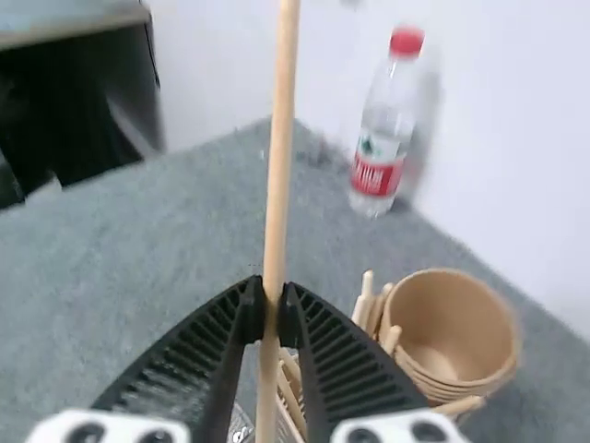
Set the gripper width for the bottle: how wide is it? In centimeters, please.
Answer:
6.1 cm.
